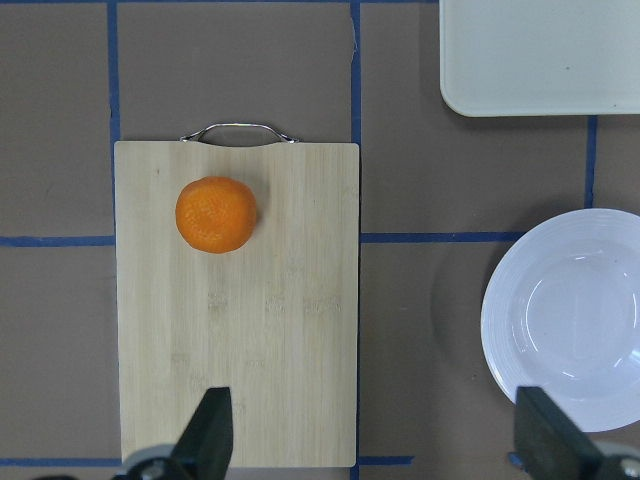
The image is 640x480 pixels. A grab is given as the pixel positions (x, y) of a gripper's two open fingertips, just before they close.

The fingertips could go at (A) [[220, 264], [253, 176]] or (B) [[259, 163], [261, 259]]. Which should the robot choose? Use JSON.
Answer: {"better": "A", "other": "slips"}

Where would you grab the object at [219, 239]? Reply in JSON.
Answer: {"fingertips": [[215, 166], [223, 262]]}

